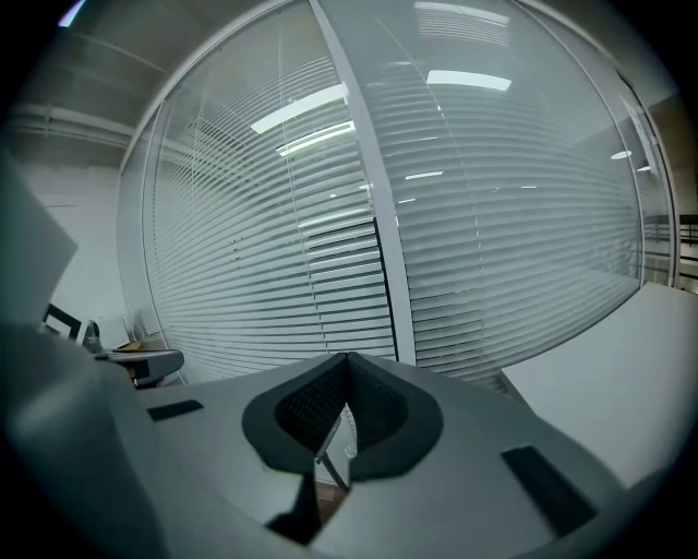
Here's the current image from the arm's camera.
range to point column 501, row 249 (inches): 9
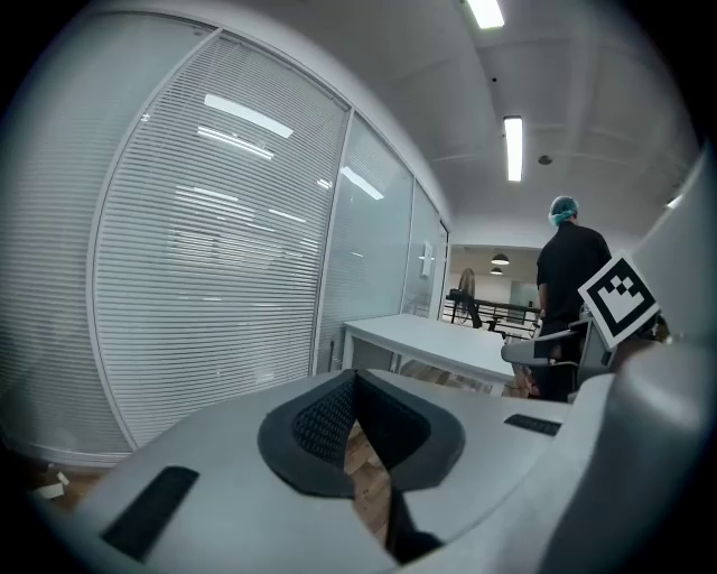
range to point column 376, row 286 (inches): 55
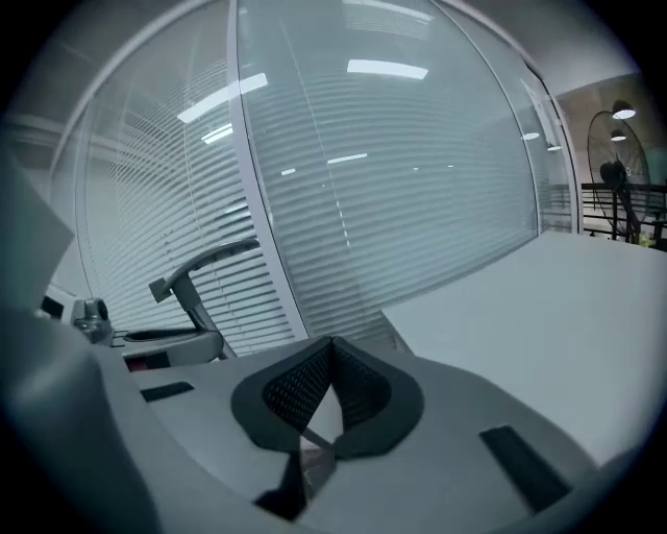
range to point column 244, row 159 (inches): 10
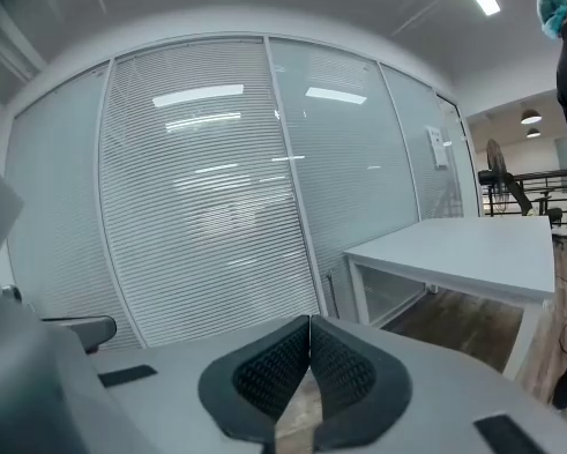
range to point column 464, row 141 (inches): 65
